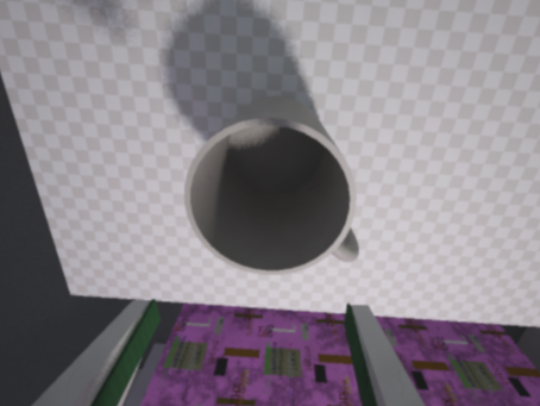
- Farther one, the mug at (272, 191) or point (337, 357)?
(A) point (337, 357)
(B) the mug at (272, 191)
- A
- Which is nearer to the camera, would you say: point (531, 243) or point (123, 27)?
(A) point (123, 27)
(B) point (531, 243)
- A
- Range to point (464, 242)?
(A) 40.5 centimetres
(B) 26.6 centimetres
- B
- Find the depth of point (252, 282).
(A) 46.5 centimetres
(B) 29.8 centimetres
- B
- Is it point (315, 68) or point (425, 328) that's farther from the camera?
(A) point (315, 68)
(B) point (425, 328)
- B
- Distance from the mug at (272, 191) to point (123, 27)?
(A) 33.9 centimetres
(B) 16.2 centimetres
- B
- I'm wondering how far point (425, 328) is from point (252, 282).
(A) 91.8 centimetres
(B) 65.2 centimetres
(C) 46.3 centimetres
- B
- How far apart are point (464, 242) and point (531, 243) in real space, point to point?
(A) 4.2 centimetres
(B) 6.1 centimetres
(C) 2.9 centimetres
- B
